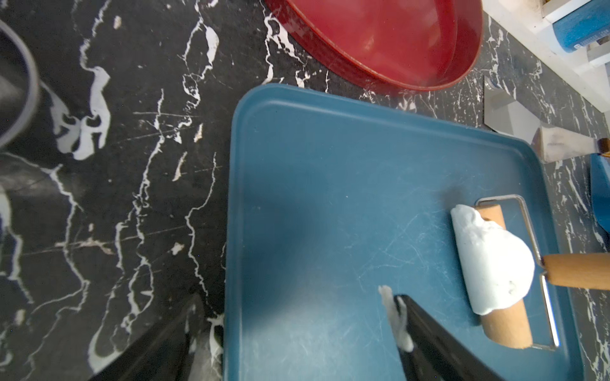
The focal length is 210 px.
Q: If this photo were printed and then turned round through a full circle, which side would the wooden roller at pixel (x=505, y=323) be on, left or right?
A: right
Q: Should the camera swing right or left to carry the wooden roller at pixel (x=505, y=323) away from the centre of the view?
A: left
